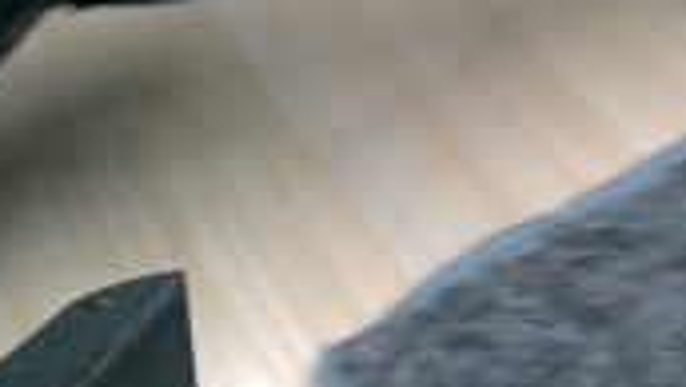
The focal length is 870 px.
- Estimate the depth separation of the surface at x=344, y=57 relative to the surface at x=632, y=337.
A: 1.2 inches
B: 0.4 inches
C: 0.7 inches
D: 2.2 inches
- D
